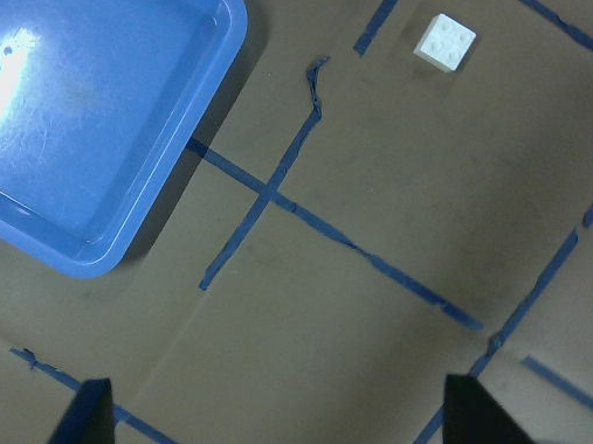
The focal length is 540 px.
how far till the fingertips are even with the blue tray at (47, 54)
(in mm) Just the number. 302
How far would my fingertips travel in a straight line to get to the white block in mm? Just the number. 343
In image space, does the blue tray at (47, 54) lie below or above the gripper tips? above
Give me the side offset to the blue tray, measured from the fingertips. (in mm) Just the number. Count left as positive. 168
